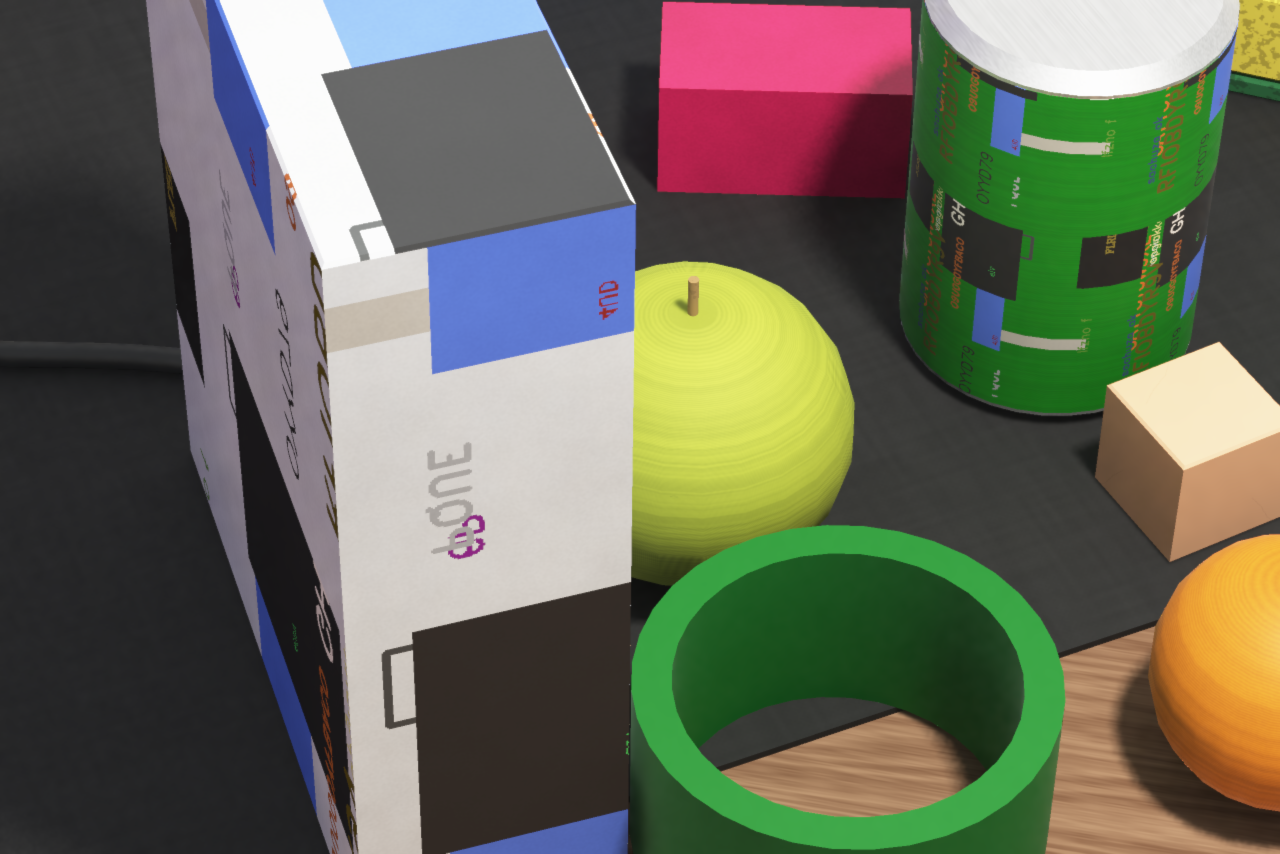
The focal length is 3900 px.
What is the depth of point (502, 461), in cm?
75.4
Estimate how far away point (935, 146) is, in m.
0.93
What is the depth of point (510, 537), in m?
0.77
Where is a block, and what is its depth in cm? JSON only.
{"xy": [784, 100], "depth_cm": 100.4}
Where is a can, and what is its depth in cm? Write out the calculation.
Pixel: (1060, 191)
Opposite edges: (908, 190), (1209, 213)
Size in pixels = √((1209 − 908)² + (213 − 190)²) = 302 px
Actual size ≈ 7.3 cm
Depth = focal length × actual size / size in pixels = 3900 × 7.3 / 302 = 94.3 cm
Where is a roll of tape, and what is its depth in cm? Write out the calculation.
Pixel: (843, 644)
Opposite edges: (631, 689), (1064, 689)
Size in pixels = 1064 − 631 = 433 px
Actual size ≈ 9.3 cm
Depth = focal length × actual size / size in pixels = 3900 × 9.3 / 433 = 83.8 cm
